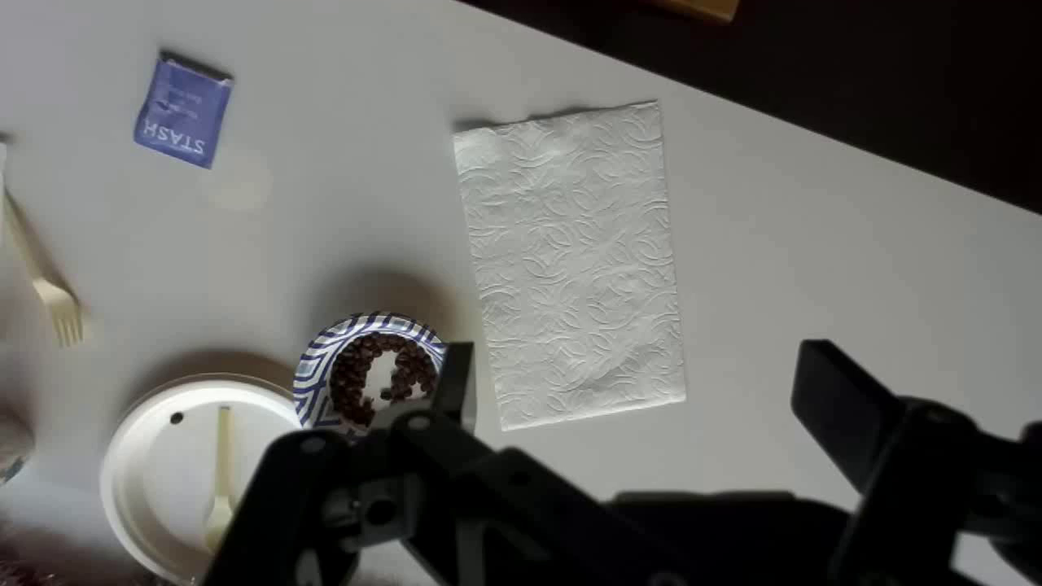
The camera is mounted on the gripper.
Q: how long is the white paper towel located at (574, 268) actually, not in the image
[A] 5.9 cm
[B] 12.9 cm
[C] 28.3 cm
A: C
Q: Camera-to-white paper towel located at (574, 268) range?
[A] 54.7 cm
[B] 35.9 cm
A: A
Q: Is the white paper towel located at (574, 268) more than 11 cm wide, edge to edge?
[A] Yes
[B] No
A: A
Q: What's the distance to the little blue-and-white patterned bowl located at (317, 375) from the camera position?
[A] 176.5 cm
[B] 96.5 cm
[C] 52.7 cm
A: C
Q: Depth estimate for the pale spoon located at (224, 456), please.
[A] 56.3 cm
[B] 22.0 cm
[C] 35.2 cm
[D] 90.0 cm
A: A
Q: Distance of the fork located at (57, 296) from the lens?
[A] 52.1 cm
[B] 77.4 cm
A: A
